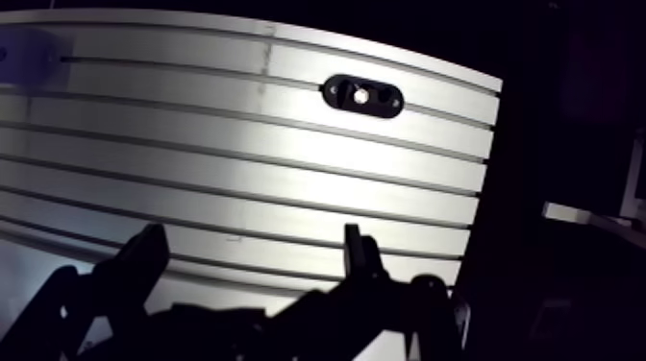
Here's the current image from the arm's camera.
Question: How far does the surface at (273, 64) lie from the point of view of this shot?
A: 27.6 centimetres
B: 43.4 centimetres
Answer: B: 43.4 centimetres

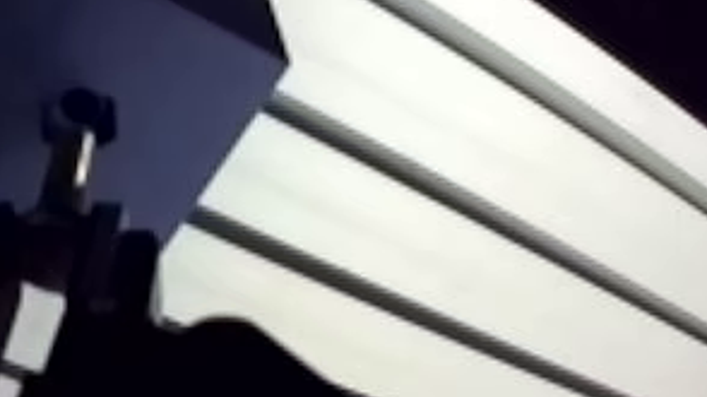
Question: How far does the surface at (369, 133) lie from the point of view of this shot?
A: 126.9 centimetres
B: 31.1 centimetres
C: 62.8 centimetres
D: 256.5 centimetres
Answer: B: 31.1 centimetres

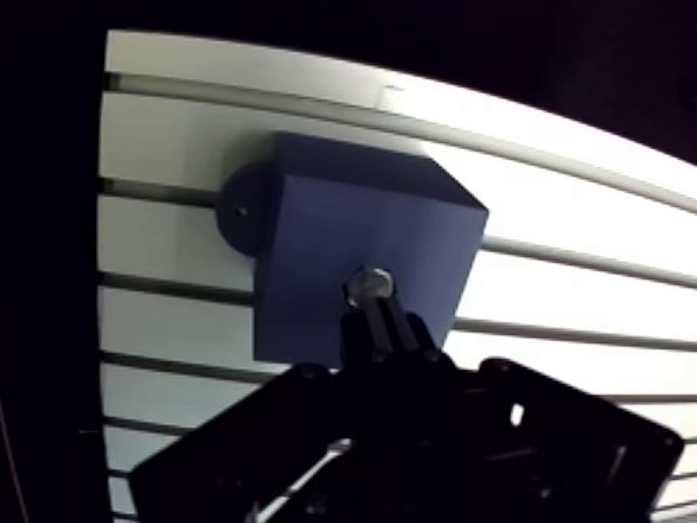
Question: How far does the surface at (355, 199) lie from the point of view of this shot?
A: 7.8 centimetres
B: 5.1 centimetres
C: 17.9 centimetres
D: 11.8 centimetres
Answer: C: 17.9 centimetres

